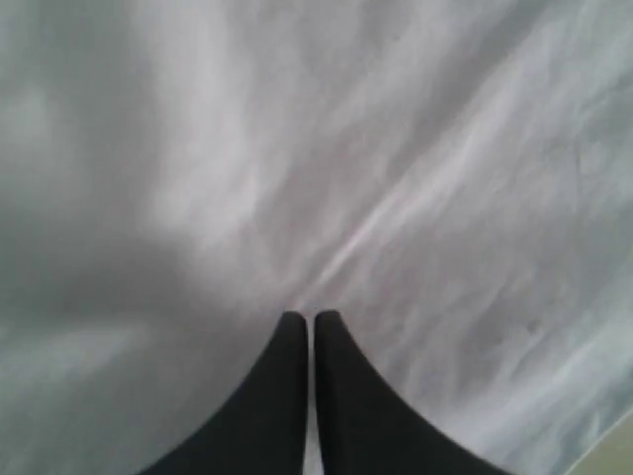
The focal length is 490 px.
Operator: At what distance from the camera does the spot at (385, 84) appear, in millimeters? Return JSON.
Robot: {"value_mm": 128}
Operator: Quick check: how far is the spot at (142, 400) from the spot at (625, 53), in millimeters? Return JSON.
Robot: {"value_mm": 166}
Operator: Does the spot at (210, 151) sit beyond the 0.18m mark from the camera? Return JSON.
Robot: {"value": false}
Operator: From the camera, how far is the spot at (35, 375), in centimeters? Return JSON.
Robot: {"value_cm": 13.0}
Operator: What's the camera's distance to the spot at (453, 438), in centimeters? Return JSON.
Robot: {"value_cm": 15.4}
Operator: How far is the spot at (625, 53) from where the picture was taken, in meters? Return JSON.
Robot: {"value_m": 0.138}
